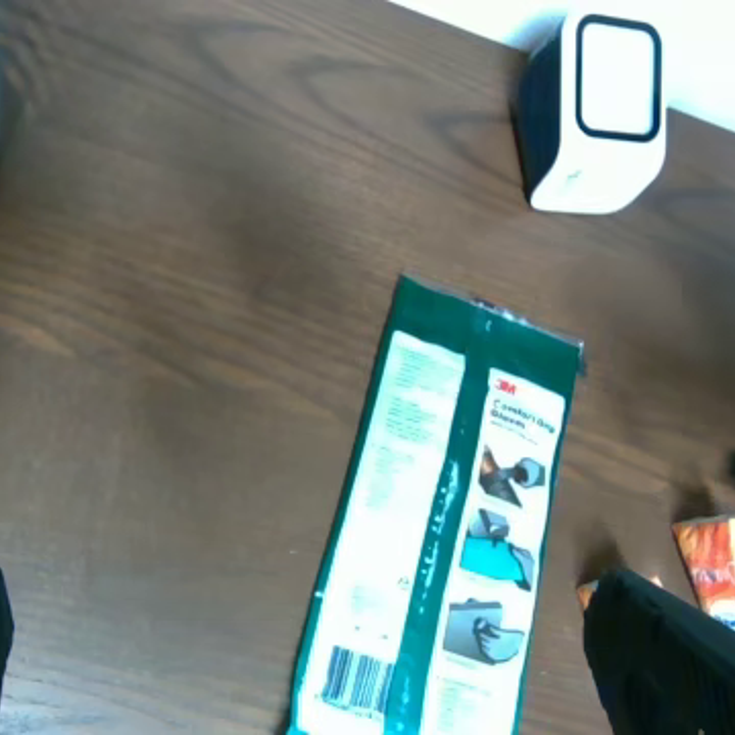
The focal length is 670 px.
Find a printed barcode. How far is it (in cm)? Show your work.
Location: (356, 691)
Edges: (327, 674), (386, 687)
Span in pixels = √((386 − 327)² + (687 − 674)²) = 60 px
Real span ≈ 3.4 cm
Distance from the camera = focal length × real span ÷ span in pixels = 670 × 3.4 ÷ 60 = 38.0 cm
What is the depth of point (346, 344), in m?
0.434
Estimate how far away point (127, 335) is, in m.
0.401
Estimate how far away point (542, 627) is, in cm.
41.2
